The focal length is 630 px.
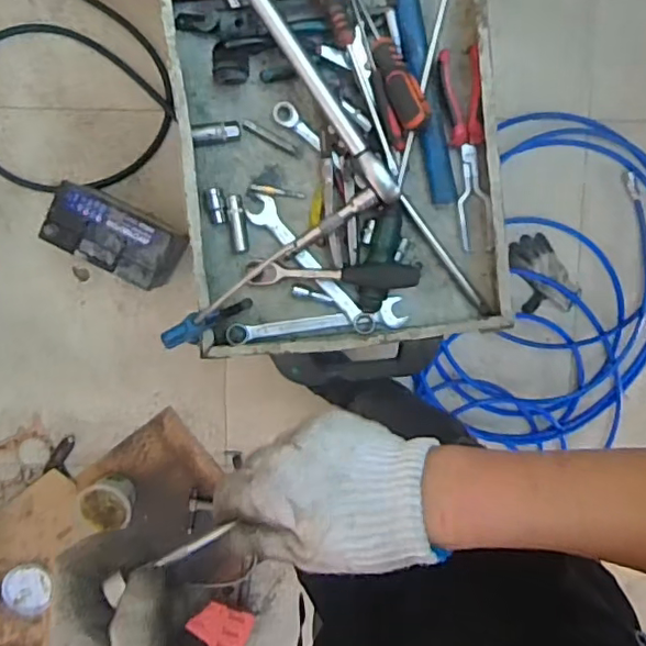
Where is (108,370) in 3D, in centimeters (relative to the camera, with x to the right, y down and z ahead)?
(-48.6, 10.8, 142.6)

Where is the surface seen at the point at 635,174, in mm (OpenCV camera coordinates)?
(697, -332, 1404)

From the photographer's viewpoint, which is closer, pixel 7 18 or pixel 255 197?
pixel 255 197

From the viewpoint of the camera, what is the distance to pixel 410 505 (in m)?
0.333

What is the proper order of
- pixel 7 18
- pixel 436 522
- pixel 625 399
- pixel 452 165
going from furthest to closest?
pixel 625 399, pixel 7 18, pixel 452 165, pixel 436 522

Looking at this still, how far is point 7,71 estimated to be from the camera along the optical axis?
133.3cm

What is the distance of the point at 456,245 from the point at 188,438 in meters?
0.944

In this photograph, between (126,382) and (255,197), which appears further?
(126,382)

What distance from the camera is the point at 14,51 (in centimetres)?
132.5

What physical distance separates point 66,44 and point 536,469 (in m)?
1.357

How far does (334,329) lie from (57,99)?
98.4cm

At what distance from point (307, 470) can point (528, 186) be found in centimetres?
120.4

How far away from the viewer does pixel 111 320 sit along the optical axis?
141.9 centimetres

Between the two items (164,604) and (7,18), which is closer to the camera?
(164,604)

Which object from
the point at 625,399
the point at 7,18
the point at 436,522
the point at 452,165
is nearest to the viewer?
the point at 436,522

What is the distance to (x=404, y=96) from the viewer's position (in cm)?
66.0

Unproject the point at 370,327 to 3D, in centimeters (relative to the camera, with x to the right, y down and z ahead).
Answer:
(5.5, 0.6, 72.6)

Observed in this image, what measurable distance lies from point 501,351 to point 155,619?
3.989 ft

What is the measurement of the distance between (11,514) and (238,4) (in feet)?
4.108

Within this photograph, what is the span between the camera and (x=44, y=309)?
137.7cm

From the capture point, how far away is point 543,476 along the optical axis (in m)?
0.342

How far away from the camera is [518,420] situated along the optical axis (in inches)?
57.79

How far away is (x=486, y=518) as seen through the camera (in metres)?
0.336
